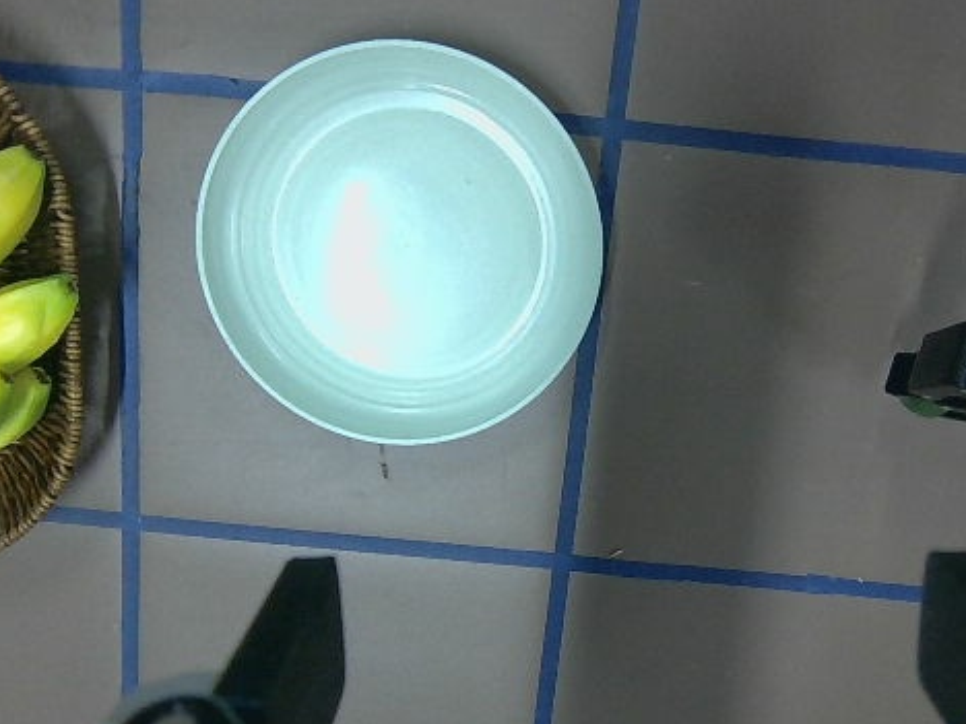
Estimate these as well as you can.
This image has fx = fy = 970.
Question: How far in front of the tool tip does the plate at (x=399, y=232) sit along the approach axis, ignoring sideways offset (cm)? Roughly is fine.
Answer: Around 33 cm.

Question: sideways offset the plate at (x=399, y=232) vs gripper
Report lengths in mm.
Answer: Left by 98 mm.

